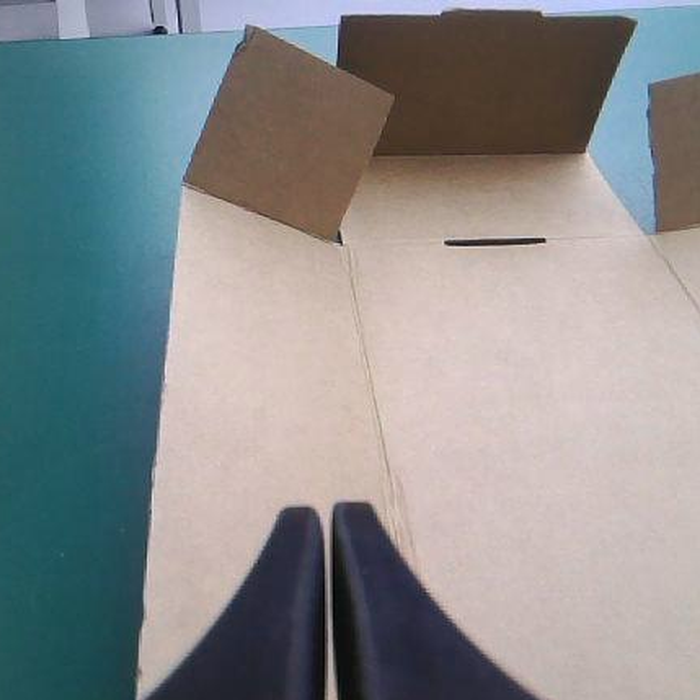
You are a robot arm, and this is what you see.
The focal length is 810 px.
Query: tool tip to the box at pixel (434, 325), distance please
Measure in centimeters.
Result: 31.0 centimeters in a straight line.
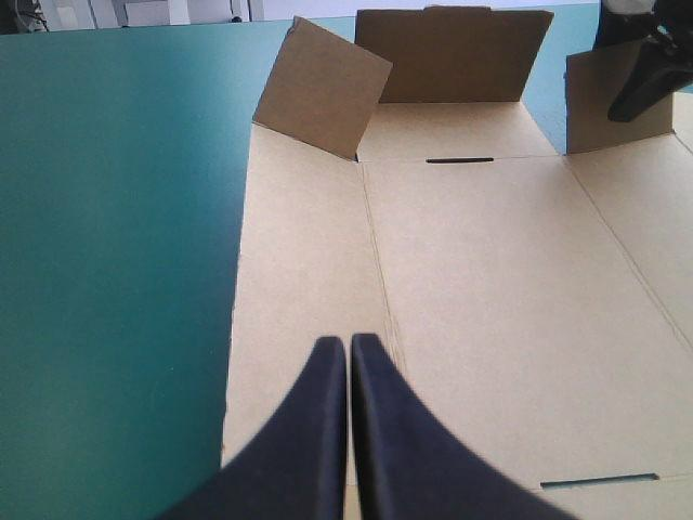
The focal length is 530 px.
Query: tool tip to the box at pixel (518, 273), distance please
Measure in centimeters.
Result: 28.1 centimeters in a straight line.
